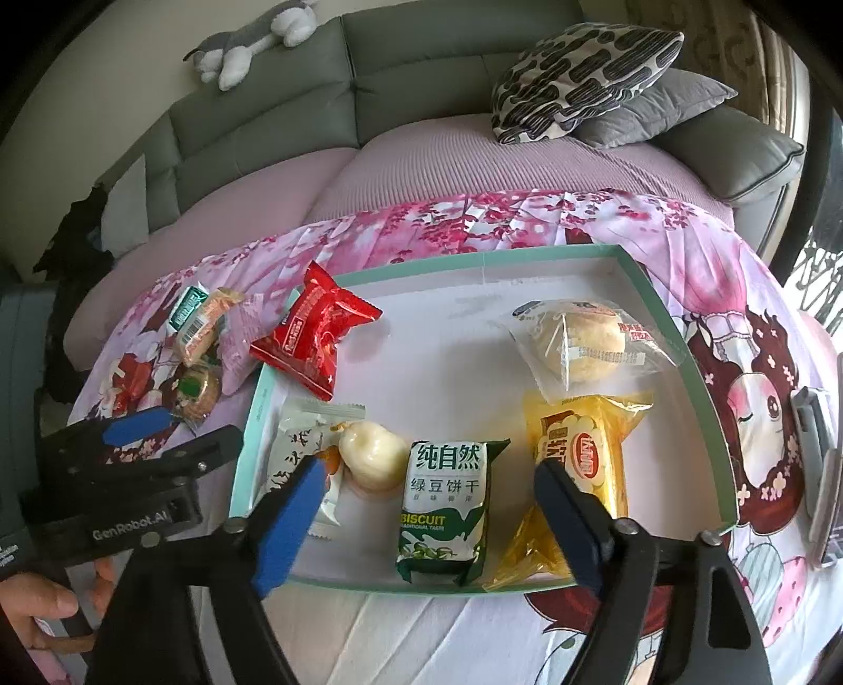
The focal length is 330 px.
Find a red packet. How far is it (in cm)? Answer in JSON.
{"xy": [300, 345], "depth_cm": 21.0}
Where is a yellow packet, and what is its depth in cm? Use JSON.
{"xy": [584, 431], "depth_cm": 12.7}
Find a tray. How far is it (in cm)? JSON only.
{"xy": [414, 364], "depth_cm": 22.9}
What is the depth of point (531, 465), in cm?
17.2
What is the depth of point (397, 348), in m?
0.240
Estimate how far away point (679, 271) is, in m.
0.235
